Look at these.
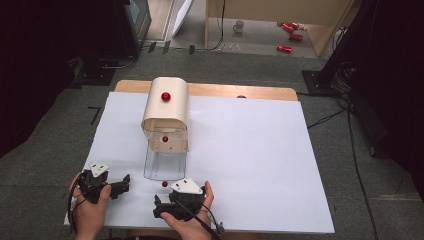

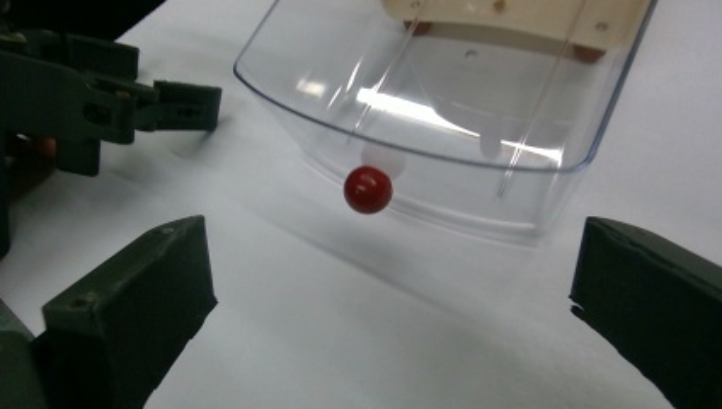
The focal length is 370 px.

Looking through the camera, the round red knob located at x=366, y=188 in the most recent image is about 128 millimetres away.
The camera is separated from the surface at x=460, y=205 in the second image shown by 158 millimetres.
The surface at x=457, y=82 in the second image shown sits 195 millimetres from the camera.
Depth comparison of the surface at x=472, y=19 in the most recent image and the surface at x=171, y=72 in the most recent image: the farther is the surface at x=171, y=72 in the most recent image.
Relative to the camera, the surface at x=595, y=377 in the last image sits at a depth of 116 millimetres.
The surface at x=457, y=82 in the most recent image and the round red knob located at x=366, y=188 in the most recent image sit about 101 millimetres from each other.
